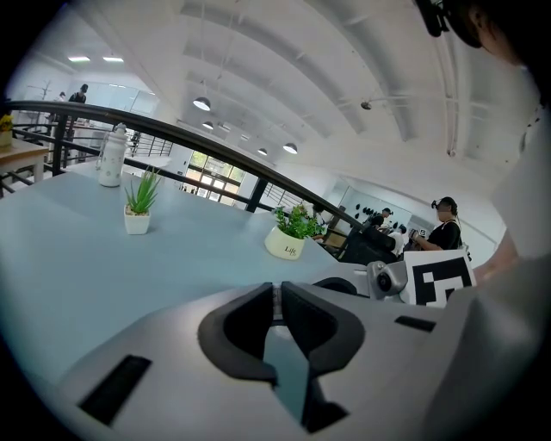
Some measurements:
<question>need distance the surface at (x=243, y=227) to the surface at (x=292, y=252)</question>
<answer>Roughly 20.2 cm</answer>
<question>Of the surface at (x=243, y=227) and the surface at (x=292, y=252), which lies nearer to the camera?</question>
<answer>The surface at (x=292, y=252)</answer>
<question>Which of the surface at (x=230, y=195) and the surface at (x=253, y=125) is at the front, depth-wise?</question>
<answer>The surface at (x=230, y=195)</answer>
